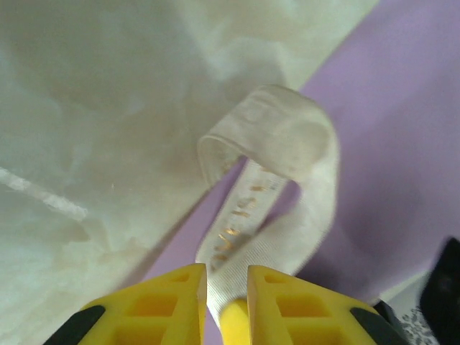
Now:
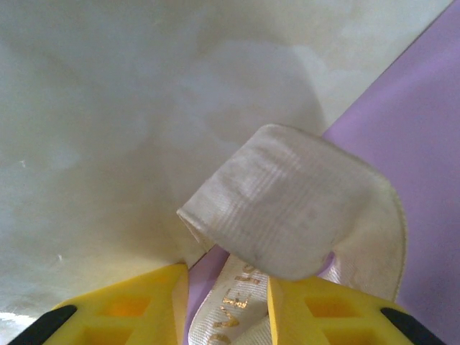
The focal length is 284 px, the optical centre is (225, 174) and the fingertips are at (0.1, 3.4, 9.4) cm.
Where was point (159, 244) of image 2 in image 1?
[181, 179]
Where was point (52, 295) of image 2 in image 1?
[100, 220]
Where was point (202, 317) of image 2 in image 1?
[207, 243]
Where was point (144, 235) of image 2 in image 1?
[172, 171]
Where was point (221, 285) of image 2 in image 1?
[220, 218]
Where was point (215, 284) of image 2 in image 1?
[216, 217]
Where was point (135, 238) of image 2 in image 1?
[166, 173]
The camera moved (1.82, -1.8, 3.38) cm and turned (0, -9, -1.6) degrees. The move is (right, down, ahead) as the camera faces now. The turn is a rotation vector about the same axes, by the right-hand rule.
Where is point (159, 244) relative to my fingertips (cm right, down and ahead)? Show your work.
Same point in image 1: (181, 179)
Lens distortion: small
Corrected for the turn = (181, 179) rotated by (0, 9, 1.6) degrees = (226, 178)
Parallax in x = 226 - 159 = 67 px
Pixels from centre = 226 - 225 = 1 px
Depth = (focal length * move right - pixels from centre * move ahead) / parallax = (284 * 1.82 - 1 * 3.38) / 67 = (516.88 - 3.38) / 67 = 513.5 / 67 = 7.7 cm
Right of the camera = (x - centre x) * depth / focal length = (159 - 225) * 7.7 / 284 = -1.8 cm
Down from the camera = (y - centre y) * depth / focal length = (244 - 174) * 7.7 / 284 = 1.9 cm
From the fingertips = (right, down, depth) - fingertips = (-1.8, 1.9, 7.7) - (0.1, 3.4, 9.4) = (-1.9, -1.5, -1.7) cm
Between the fingers? no
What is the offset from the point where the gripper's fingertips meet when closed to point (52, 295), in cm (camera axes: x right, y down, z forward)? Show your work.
Same point in image 1: (100, 220)
Lens distortion: small
Corrected for the turn = (100, 220) rotated by (0, 9, 1.6) degrees = (149, 215)
Parallax in x = 149 - 52 = 97 px
Pixels from centre = 149 - 225 = -76 px
Depth = (focal length * move right - pixels from centre * move ahead) / parallax = (284 * 1.82 - (-76) * 3.38) / 97 = (516.88 - (-256.88)) / 97 = 773.76 / 97 = 8.0 cm
Right of the camera = (x - centre x) * depth / focal length = (52 - 225) * 8.0 / 284 = -4.9 cm
Down from the camera = (y - centre y) * depth / focal length = (295 - 174) * 8.0 / 284 = 3.4 cm
From the fingertips = (right, down, depth) - fingertips = (-4.9, 3.4, 8.0) - (0.1, 3.4, 9.4) = (-5.0, 0.0, -1.4) cm
Between the fingers? maybe
